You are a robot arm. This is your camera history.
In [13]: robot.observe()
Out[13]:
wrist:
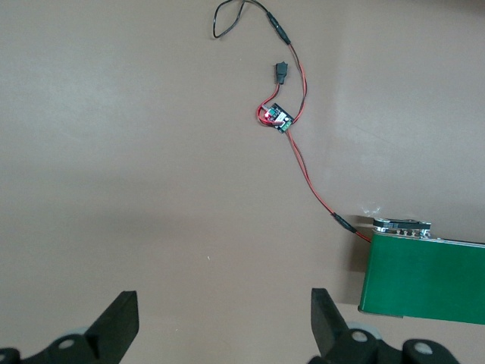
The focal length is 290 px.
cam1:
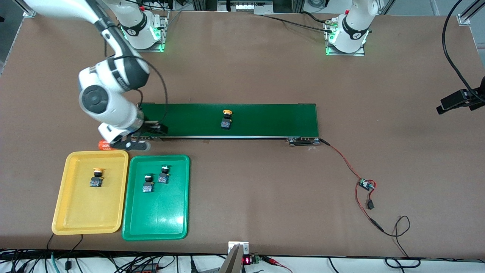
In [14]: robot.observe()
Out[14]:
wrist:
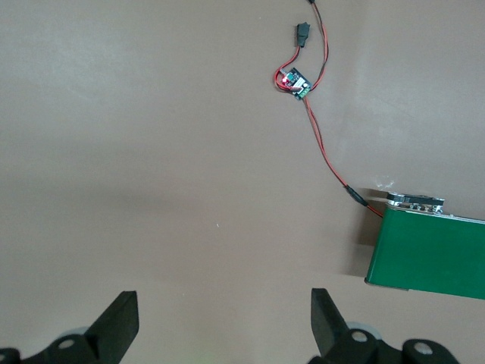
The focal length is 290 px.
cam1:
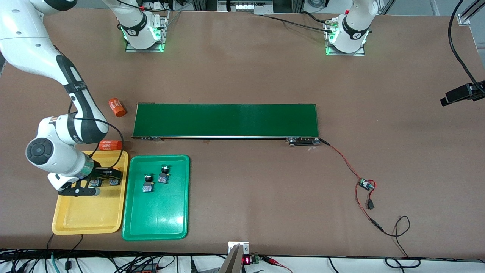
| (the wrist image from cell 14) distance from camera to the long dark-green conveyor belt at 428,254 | 53.7 centimeters |
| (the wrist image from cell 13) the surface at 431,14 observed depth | 54.4 centimeters |
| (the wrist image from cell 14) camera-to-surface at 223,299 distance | 62.5 centimeters |
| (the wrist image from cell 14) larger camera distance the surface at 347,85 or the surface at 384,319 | the surface at 384,319 |
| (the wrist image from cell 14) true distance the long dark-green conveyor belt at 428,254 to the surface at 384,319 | 20.2 centimeters |
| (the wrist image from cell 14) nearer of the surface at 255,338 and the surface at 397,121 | the surface at 397,121 |
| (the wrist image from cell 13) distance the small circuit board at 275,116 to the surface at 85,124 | 36.2 centimeters |
